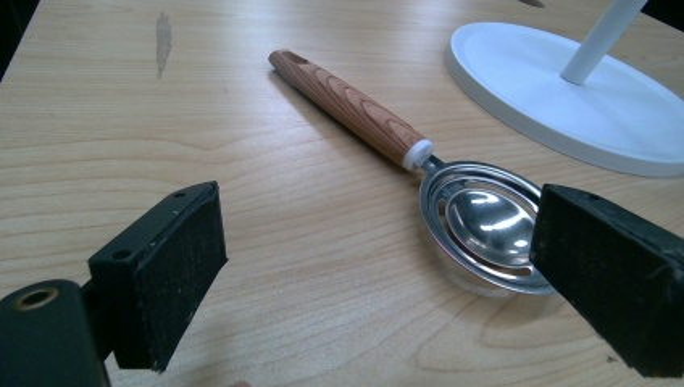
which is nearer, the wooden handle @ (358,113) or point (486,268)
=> point (486,268)
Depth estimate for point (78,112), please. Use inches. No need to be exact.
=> 7
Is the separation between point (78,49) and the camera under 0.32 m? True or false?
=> true
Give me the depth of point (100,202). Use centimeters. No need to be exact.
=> 14
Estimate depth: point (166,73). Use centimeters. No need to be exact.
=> 20
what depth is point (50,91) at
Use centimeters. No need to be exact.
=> 17
